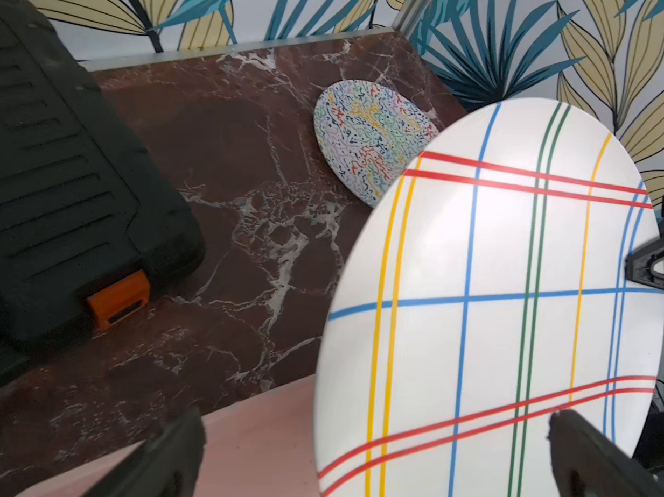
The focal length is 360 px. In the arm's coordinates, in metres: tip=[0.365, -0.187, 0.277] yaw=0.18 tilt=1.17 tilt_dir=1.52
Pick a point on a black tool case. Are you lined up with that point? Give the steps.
Black tool case: pixel (28, 227)
Where the gripper would land if lowered vertically: (213, 480)
Gap right in the image ≈ -0.156 m
Gap up in the image ≈ 0.119 m
Image right, in the arm's axes = (cos(yaw), sin(yaw)) = (cos(0.18), sin(0.18)) = (0.984, 0.179)
Image up, in the arm's axes = (-sin(yaw), cos(yaw)) = (-0.179, 0.984)
Move = gap right · image right + gap up · image up = -0.156 · (0.984, 0.179) + 0.119 · (-0.179, 0.984) = (-0.175, 0.089) m
Goal = tip + move = (0.365, -0.187) + (-0.175, 0.089) = (0.190, -0.098) m
Length of the move = √((-0.175)² + 0.089²) = 0.196 m
Lined up (within 0.02 m)? 0.196 ≥ 0.02, so no
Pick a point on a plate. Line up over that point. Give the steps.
Plate: pixel (491, 323)
Where the gripper would land if lowered vertically: (213, 480)
Gap right in the image ≈ 0.085 m
Gap up in the image ≈ 0.054 m
Image right, in the arm's axes = (cos(yaw), sin(yaw)) = (cos(0.18), sin(0.18)) = (0.984, 0.179)
Image up, in the arm's axes = (-sin(yaw), cos(yaw)) = (-0.179, 0.984)
Move = gap right · image right + gap up · image up = 0.085 · (0.984, 0.179) + 0.054 · (-0.179, 0.984) = (0.074, 0.068) m
Goal = tip + move = (0.365, -0.187) + (0.074, 0.068) = (0.439, -0.119) m
Length of the move = √(0.074² + 0.068²) = 0.100 m
Already lined up (within 0.02 m)? 0.100 ≥ 0.02, so no
